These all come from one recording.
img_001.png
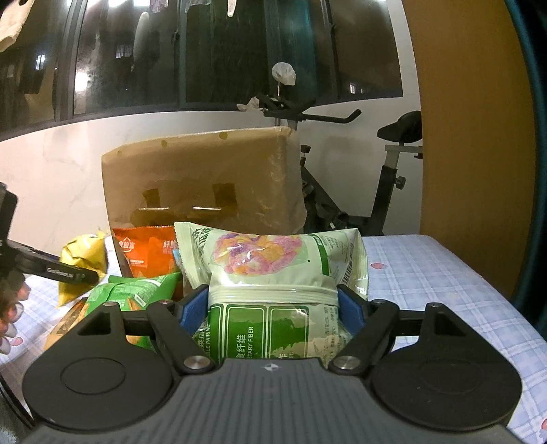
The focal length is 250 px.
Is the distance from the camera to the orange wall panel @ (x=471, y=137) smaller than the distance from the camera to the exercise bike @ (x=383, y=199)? Yep.
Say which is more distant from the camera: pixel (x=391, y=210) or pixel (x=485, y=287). Pixel (x=391, y=210).
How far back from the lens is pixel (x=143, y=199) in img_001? 32.9 cm.
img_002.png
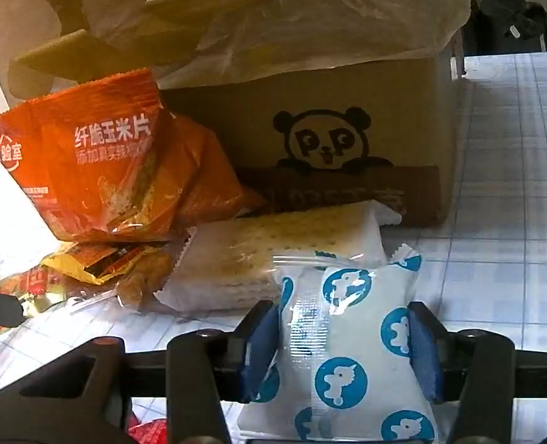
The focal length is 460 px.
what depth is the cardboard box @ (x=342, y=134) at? 20.9 cm.
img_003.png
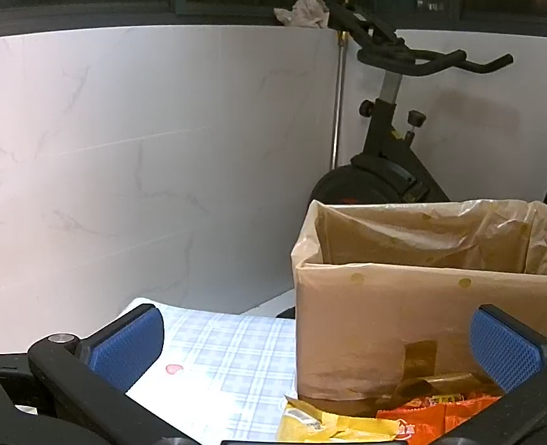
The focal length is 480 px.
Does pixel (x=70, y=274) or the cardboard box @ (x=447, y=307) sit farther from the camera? Pixel (x=70, y=274).
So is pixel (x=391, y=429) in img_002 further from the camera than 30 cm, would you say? Nope.
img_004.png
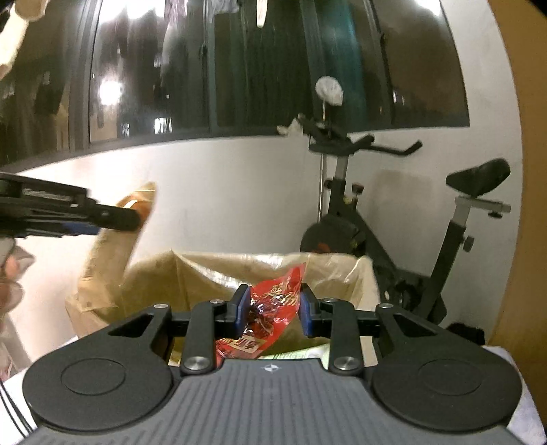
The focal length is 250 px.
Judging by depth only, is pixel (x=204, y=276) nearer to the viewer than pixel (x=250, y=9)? Yep.
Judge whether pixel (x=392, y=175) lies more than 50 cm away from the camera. Yep.
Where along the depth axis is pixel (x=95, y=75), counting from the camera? 93.3 cm.
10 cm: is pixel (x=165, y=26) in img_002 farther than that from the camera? Yep.
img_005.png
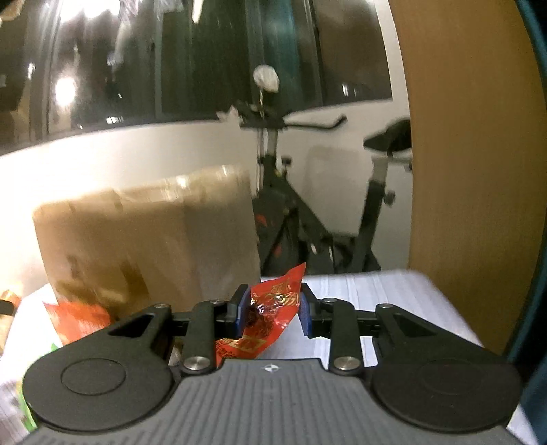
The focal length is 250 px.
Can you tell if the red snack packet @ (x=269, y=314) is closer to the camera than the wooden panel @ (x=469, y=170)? Yep.
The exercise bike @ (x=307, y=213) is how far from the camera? 116.3 cm.
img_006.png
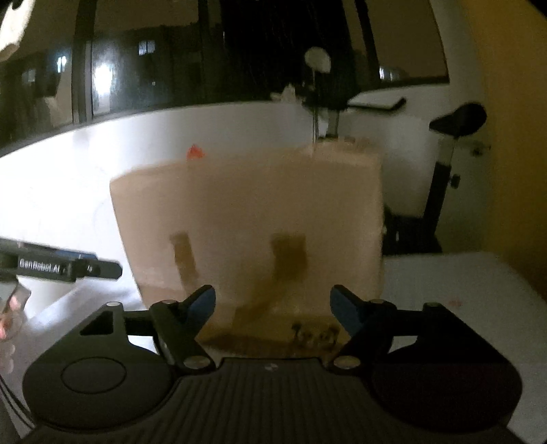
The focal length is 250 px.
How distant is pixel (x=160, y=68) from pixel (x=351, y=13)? 123.5 cm.
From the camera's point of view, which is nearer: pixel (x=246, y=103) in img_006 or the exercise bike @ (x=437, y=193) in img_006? The exercise bike @ (x=437, y=193) in img_006.
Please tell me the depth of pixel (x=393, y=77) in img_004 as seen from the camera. 108.2 cm.
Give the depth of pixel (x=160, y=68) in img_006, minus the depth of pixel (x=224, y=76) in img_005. -38.8 cm.
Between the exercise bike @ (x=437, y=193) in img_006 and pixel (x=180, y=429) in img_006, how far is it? 101.3 cm.
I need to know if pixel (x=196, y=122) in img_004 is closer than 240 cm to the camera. Yep.
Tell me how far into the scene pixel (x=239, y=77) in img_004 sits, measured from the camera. 131.5 cm.
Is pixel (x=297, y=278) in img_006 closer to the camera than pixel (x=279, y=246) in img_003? Yep.
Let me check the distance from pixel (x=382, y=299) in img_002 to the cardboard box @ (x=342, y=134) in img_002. 10.4 cm.
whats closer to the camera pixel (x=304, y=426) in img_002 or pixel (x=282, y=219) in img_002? Pixel (x=304, y=426) in img_002.
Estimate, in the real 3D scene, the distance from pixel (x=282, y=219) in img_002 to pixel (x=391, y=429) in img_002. 12.9 cm.
